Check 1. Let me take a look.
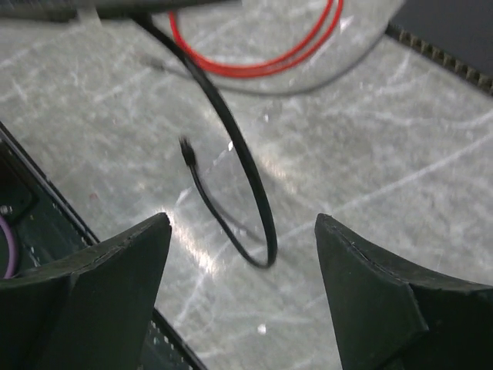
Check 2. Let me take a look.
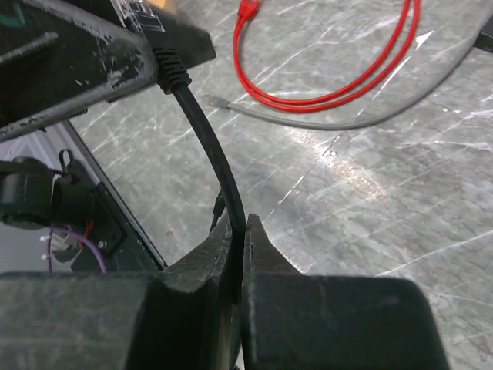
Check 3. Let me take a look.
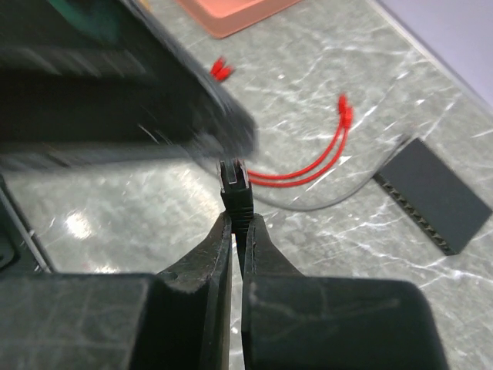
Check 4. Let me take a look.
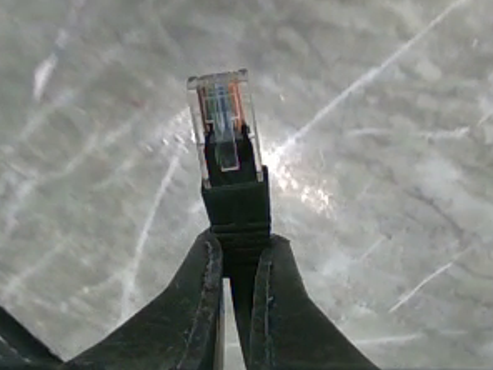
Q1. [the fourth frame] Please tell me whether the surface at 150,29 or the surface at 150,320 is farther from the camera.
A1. the surface at 150,29

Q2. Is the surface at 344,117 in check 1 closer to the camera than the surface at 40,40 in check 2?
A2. no

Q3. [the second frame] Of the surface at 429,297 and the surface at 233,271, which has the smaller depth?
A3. the surface at 233,271

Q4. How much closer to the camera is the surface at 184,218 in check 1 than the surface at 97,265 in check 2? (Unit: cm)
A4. 9.5 cm

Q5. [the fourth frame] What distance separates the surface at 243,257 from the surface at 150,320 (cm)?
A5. 3.7 cm

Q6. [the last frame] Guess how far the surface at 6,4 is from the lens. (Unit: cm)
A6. 31.5 cm

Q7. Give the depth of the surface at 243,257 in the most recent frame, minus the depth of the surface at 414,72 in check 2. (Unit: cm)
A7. -20.6 cm

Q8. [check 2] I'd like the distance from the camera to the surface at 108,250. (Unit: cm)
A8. 45.6 cm

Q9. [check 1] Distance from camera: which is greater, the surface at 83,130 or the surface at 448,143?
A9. the surface at 83,130

